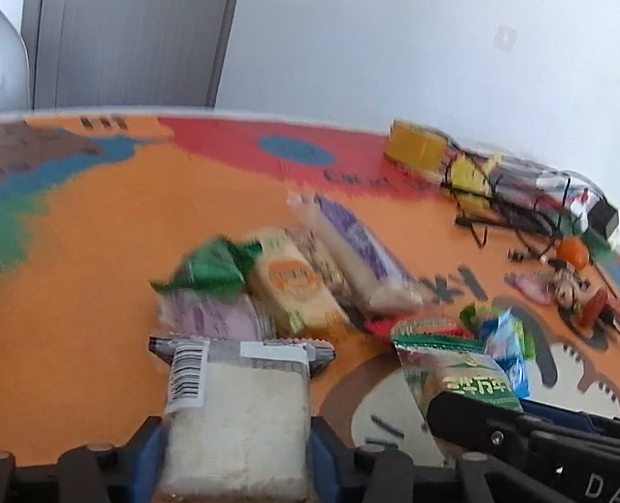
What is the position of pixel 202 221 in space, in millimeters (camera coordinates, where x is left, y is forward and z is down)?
(79, 344, -23)

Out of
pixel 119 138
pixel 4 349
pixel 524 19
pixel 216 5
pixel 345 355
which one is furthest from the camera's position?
pixel 216 5

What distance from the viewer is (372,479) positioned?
0.282ft

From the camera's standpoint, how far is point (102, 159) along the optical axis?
0.395 m

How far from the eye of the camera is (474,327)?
0.975ft

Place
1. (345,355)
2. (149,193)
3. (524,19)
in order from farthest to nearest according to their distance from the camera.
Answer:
(524,19), (149,193), (345,355)

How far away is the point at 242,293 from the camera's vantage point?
242mm

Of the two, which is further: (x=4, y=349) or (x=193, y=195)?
(x=193, y=195)

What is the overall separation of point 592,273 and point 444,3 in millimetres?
772

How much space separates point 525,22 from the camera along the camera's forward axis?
84.0cm

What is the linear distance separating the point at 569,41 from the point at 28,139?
933mm

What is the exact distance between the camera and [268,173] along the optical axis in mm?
459

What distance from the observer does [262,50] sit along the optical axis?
1698 mm

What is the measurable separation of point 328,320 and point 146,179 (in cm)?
22.1

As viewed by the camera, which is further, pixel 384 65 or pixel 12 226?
pixel 384 65

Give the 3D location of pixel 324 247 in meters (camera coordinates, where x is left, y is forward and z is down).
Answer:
(-0.010, 0.321, -0.003)

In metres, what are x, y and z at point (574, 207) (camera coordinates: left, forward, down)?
(-0.439, 0.691, -0.086)

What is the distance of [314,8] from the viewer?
1414 mm

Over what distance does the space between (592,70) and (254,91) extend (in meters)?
1.303

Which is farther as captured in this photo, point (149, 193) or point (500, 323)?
point (149, 193)

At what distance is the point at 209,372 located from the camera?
14.6 centimetres

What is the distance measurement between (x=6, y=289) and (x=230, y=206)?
19.3 cm

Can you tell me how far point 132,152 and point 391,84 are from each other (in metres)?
0.925
